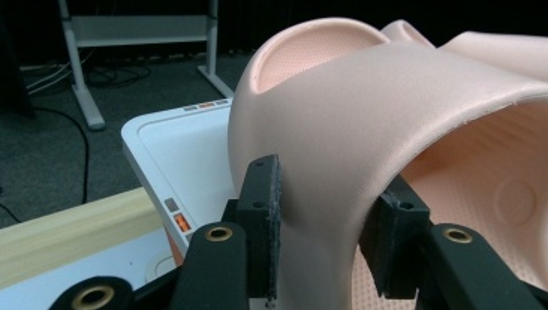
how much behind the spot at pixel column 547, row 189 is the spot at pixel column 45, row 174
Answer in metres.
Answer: 1.193
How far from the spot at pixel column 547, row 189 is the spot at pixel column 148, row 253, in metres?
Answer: 0.331
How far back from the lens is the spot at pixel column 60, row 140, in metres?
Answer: 1.478
